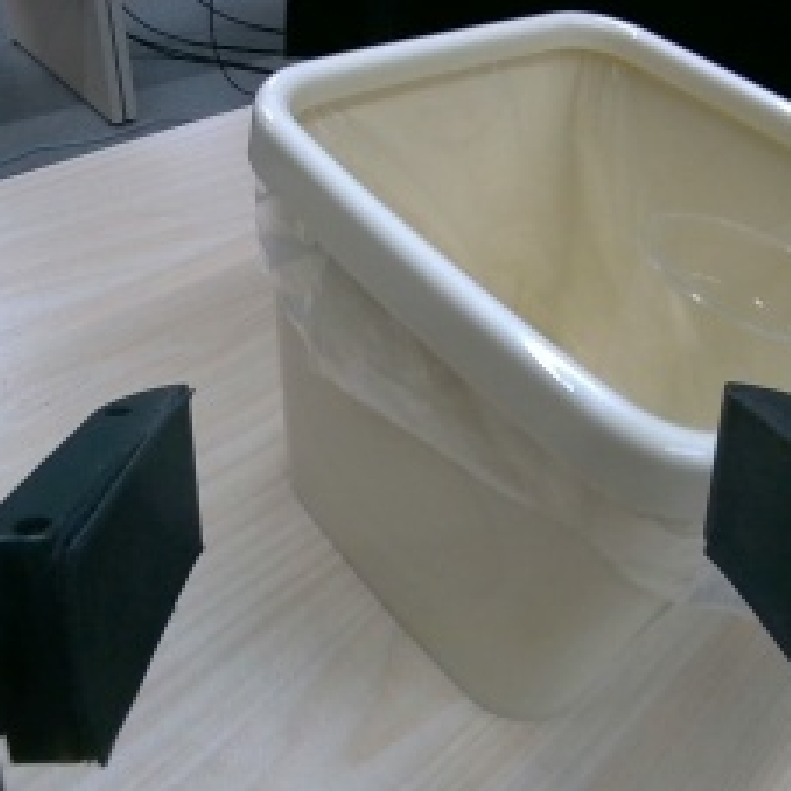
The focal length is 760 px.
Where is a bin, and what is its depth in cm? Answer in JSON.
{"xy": [582, 232], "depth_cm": 31.1}
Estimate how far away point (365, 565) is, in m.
0.26
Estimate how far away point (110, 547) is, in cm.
7.3
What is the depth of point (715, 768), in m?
0.24
